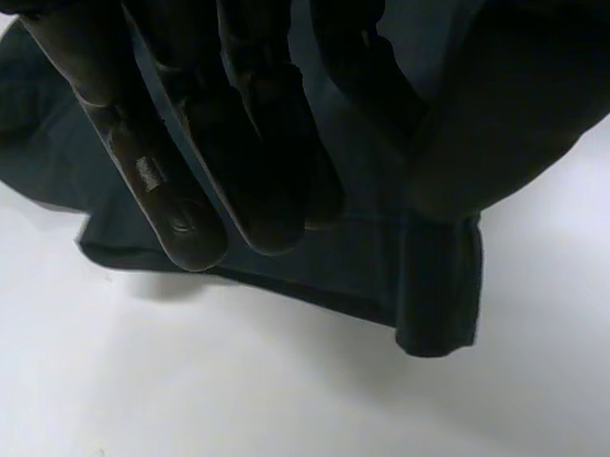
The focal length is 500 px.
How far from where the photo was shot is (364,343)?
9.45 inches

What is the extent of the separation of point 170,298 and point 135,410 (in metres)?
0.068

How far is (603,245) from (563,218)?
20 millimetres

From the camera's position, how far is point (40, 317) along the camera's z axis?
0.363 metres

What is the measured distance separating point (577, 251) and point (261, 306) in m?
0.160

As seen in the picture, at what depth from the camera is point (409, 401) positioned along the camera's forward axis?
0.721ft

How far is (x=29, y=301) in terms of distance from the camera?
14.82 inches

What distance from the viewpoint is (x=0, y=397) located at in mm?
350

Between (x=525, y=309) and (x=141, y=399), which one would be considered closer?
(x=525, y=309)

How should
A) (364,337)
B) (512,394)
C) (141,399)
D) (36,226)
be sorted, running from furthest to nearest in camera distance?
(36,226)
(141,399)
(364,337)
(512,394)

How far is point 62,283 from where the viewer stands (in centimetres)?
36.5

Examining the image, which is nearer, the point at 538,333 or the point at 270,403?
the point at 538,333

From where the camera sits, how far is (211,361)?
27.7 centimetres

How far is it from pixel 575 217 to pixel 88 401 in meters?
0.293

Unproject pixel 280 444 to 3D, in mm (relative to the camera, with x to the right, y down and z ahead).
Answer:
(-12, 106, 238)

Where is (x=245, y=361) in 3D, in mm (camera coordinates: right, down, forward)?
(-32, 72, 266)

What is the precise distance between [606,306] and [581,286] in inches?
0.50

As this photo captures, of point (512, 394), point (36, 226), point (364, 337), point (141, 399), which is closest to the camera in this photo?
point (512, 394)

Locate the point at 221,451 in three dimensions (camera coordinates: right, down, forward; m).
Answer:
(-0.043, 0.115, 0.252)

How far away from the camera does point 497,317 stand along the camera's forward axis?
21.7 centimetres

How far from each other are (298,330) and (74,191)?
0.765 ft

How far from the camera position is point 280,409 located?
0.246m

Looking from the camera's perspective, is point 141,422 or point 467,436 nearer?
point 467,436
